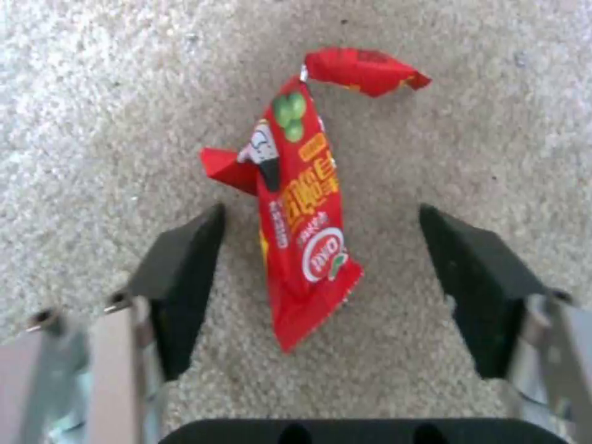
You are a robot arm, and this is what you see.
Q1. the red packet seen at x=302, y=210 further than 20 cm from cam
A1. No.

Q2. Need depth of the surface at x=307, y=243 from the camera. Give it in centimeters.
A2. Roughly 11.6 cm.

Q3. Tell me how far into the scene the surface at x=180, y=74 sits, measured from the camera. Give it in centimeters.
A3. Roughly 13.5 cm.

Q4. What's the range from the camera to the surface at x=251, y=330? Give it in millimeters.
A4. Roughly 120 mm.

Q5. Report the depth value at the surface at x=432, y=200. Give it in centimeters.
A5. Roughly 13.4 cm.

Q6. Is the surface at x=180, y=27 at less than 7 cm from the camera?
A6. No.

